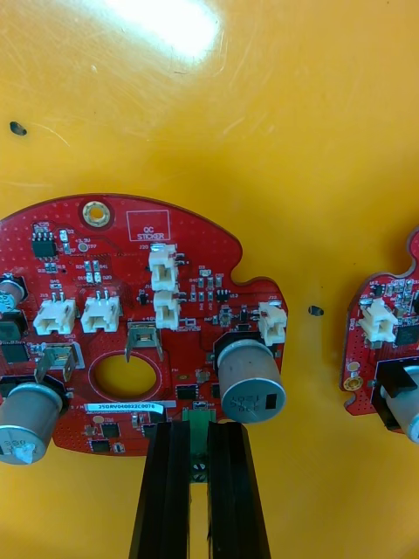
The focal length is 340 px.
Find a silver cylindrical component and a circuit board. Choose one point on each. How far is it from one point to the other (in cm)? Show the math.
Silver cylindrical component: at (249, 379), depth ≈ 8.0 cm
Circuit board: at (78, 258), depth ≈ 8.3 cm
Offset across the image ≈ 4.9 cm
Depth offset = 8.3 - 8.0 = 0.3 cm
Straight-line distance = sqrt(offset across the image^2 + depth offset^2) = sqrt(4.9^2 + 0.3^2) = 4.9 cm
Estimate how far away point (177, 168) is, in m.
0.09
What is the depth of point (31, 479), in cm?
12.1
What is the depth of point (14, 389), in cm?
9.3
